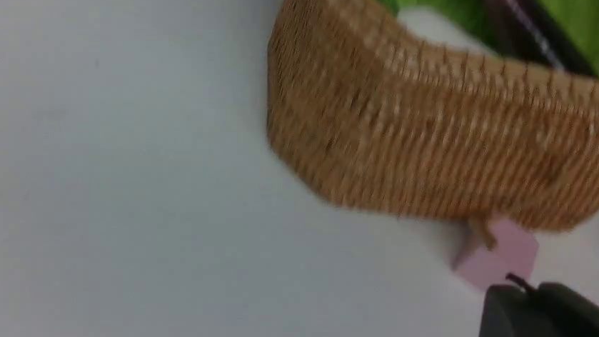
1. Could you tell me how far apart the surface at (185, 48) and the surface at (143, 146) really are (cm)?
9.7
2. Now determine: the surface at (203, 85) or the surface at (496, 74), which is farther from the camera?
surface at (203, 85)
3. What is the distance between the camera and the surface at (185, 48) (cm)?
46.9
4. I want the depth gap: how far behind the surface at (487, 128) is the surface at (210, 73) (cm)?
8.2
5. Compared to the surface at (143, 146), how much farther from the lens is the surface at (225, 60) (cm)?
6.7
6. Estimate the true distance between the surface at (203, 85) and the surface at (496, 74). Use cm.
20.0
